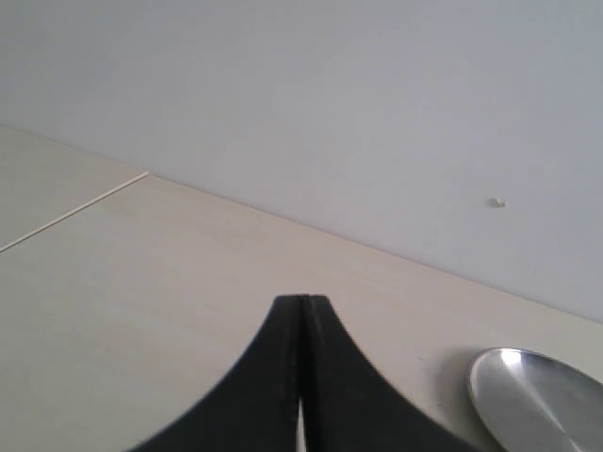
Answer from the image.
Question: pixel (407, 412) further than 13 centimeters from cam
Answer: no

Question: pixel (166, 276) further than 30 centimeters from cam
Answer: yes

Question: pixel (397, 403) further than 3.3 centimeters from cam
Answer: yes

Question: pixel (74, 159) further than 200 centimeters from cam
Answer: no

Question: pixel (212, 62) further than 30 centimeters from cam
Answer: yes

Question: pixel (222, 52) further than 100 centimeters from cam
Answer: no

